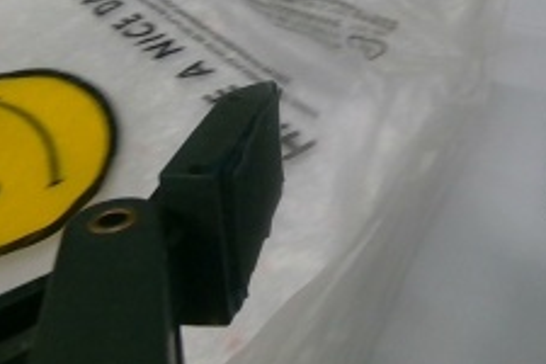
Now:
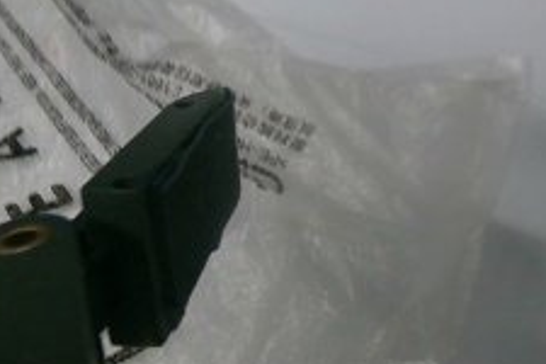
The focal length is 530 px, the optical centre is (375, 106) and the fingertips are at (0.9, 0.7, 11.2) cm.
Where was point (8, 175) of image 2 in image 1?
[199, 83]
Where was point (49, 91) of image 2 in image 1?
[214, 42]
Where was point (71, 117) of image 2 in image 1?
[232, 54]
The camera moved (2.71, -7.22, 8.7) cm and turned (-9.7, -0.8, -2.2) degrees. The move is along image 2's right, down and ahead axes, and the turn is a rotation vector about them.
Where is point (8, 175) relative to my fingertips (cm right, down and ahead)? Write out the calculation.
In image 1: (199, 83)
Lens distortion: small
Without the rotation = (199, 83) rotated by (9.7, 0.8, 2.2) degrees = (206, -15)
Parallax in x = 206 - 8 = 198 px
Pixels from centre = 206 - 375 = -169 px
Depth = (focal length * move right - pixels from centre * move ahead) / parallax = (530 * 2.71 - (-169) * 8.7) / 198 = (1436.3 - (-1470.3)) / 198 = 2906.6 / 198 = 14.7 cm
Right of the camera = (x - centre x) * depth / focal length = (8 - 375) * 14.7 / 530 = -10.2 cm
Down from the camera = (y - centre y) * depth / focal length = (175 - 106) * 14.7 / 530 = 1.9 cm
Offset = (right, down, depth) - fingertips = (-10.2, 1.9, 14.7) - (0.9, 0.7, 11.2) = (-11.1, 1.2, 3.5) cm
Between the fingers? no
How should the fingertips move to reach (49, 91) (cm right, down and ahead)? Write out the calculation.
In image 1: (214, 42)
Lens distortion: small
Without the rotation = (214, 42) rotated by (9.7, 0.8, 2.2) degrees = (221, -58)
Parallax in x = 221 - 49 = 172 px
Pixels from centre = 221 - 375 = -154 px
Depth = (focal length * move right - pixels from centre * move ahead) / parallax = (530 * 2.71 - (-154) * 8.7) / 172 = (1436.3 - (-1339.8)) / 172 = 2776.1 / 172 = 16.1 cm
Right of the camera = (x - centre x) * depth / focal length = (49 - 375) * 16.1 / 530 = -9.9 cm
Down from the camera = (y - centre y) * depth / focal length = (91 - 106) * 16.1 / 530 = -0.5 cm
Offset = (right, down, depth) - fingertips = (-9.9, -0.5, 16.1) - (0.9, 0.7, 11.2) = (-10.8, -1.2, 4.9) cm
Between the fingers? no
